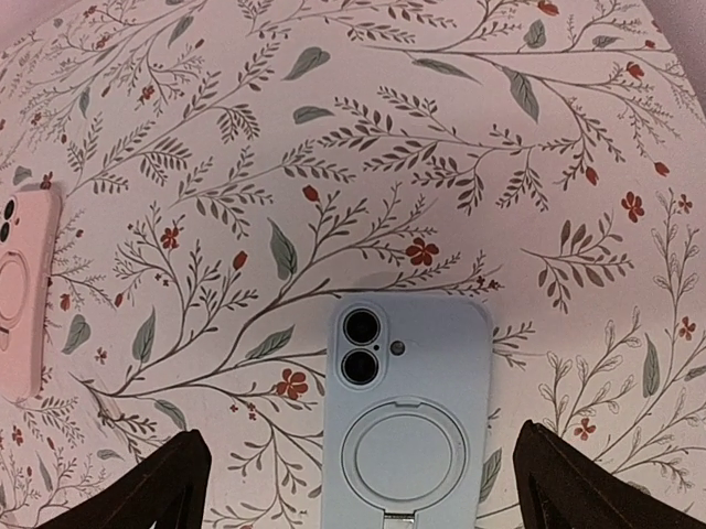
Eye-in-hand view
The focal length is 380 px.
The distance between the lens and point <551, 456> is 7 centimetres.
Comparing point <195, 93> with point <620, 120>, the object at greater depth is point <195, 93>.
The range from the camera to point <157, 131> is 21 centimetres.
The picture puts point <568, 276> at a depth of 17 centimetres.
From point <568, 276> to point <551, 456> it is 12 centimetres.
